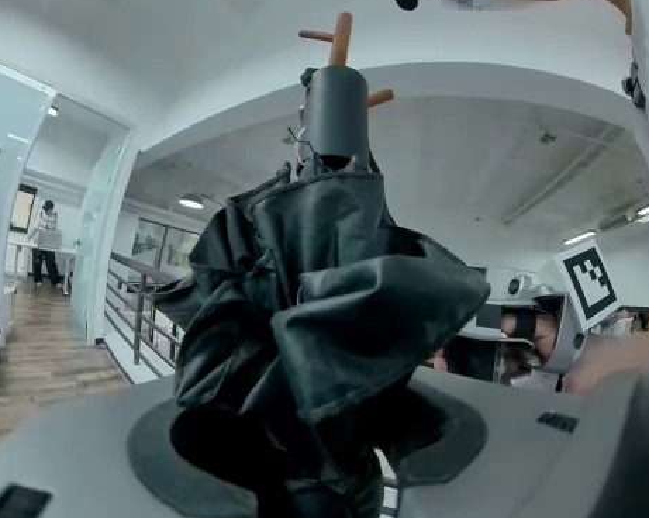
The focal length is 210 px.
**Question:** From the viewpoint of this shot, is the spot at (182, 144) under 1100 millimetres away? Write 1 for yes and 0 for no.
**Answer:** 0

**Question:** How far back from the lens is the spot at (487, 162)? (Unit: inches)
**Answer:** 115.9 inches

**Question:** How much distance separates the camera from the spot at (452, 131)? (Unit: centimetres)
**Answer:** 254.3 centimetres

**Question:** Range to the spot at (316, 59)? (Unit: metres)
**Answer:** 1.008 metres

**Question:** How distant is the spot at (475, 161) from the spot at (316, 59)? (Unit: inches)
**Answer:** 129.8 inches

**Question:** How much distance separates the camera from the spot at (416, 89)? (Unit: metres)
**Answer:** 0.914 metres

